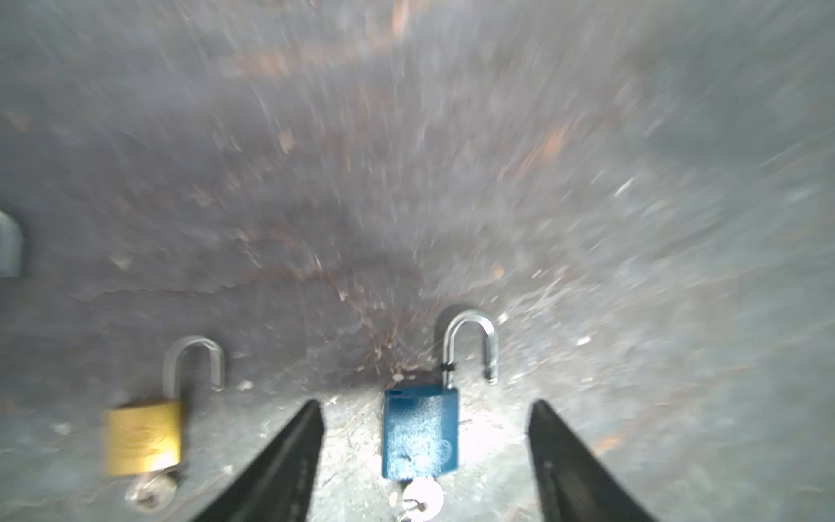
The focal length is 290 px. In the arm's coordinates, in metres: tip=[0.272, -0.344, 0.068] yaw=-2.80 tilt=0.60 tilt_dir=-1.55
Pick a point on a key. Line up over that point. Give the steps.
Key: pixel (422, 497)
Where the gripper would land: (395, 368)
Error right in the picture ≈ 0.014 m
Error up in the picture ≈ -0.061 m
Picture right, in the arm's axes = (cos(yaw), sin(yaw)) = (cos(-2.80), sin(-2.80)) = (-0.942, -0.335)
Picture up, in the arm's axes = (-sin(yaw), cos(yaw)) = (0.335, -0.942)
Move = error right · picture right + error up · picture up = 0.014 · (-0.942, -0.335) + (-0.061) · (0.335, -0.942) = (-0.034, 0.053) m
Target = tip + move = (0.272, -0.344) + (-0.034, 0.053) = (0.238, -0.291) m
Length of the move = √((-0.034)² + 0.053²) = 0.063 m
Lined up already (within 0.02 m)? 0.063 ≥ 0.02, so no
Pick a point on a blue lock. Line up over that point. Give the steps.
Blue lock: pixel (420, 434)
Where the gripper would land: (395, 368)
Error right in the picture ≈ 0.011 m
Error up in the picture ≈ -0.027 m
Picture right, in the arm's axes = (cos(yaw), sin(yaw)) = (cos(-2.80), sin(-2.80)) = (-0.942, -0.335)
Picture up, in the arm's axes = (-sin(yaw), cos(yaw)) = (0.335, -0.942)
Move = error right · picture right + error up · picture up = 0.011 · (-0.942, -0.335) + (-0.027) · (0.335, -0.942) = (-0.019, 0.022) m
Target = tip + move = (0.272, -0.344) + (-0.019, 0.022) = (0.253, -0.322) m
Length of the move = √((-0.019)² + 0.022²) = 0.029 m
Lined up already (within 0.02 m)? 0.029 ≥ 0.02, so no
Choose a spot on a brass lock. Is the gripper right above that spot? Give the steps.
Brass lock: pixel (142, 436)
Where the gripper would land: (395, 368)
Error right in the picture ≈ -0.107 m
Error up in the picture ≈ -0.019 m
Picture right, in the arm's axes = (cos(yaw), sin(yaw)) = (cos(-2.80), sin(-2.80)) = (-0.942, -0.335)
Picture up, in the arm's axes = (-sin(yaw), cos(yaw)) = (0.335, -0.942)
Move = error right · picture right + error up · picture up = -0.107 · (-0.942, -0.335) + (-0.019) · (0.335, -0.942) = (0.094, 0.054) m
Target = tip + move = (0.272, -0.344) + (0.094, 0.054) = (0.366, -0.290) m
Length of the move = √(0.094² + 0.054²) = 0.108 m
Lined up (within 0.02 m)? 0.108 ≥ 0.02, so no
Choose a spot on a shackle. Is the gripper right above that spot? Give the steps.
Shackle: pixel (470, 344)
Where the gripper would land: (395, 368)
Error right in the picture ≈ 0.042 m
Error up in the picture ≈ 0.010 m
Picture right, in the arm's axes = (cos(yaw), sin(yaw)) = (cos(-2.80), sin(-2.80)) = (-0.942, -0.335)
Picture up, in the arm's axes = (-sin(yaw), cos(yaw)) = (0.335, -0.942)
Move = error right · picture right + error up · picture up = 0.042 · (-0.942, -0.335) + 0.010 · (0.335, -0.942) = (-0.036, -0.023) m
Target = tip + move = (0.272, -0.344) + (-0.036, -0.023) = (0.236, -0.367) m
Length of the move = √((-0.036)² + (-0.023)²) = 0.043 m
Lined up (within 0.02 m)? 0.043 ≥ 0.02, so no
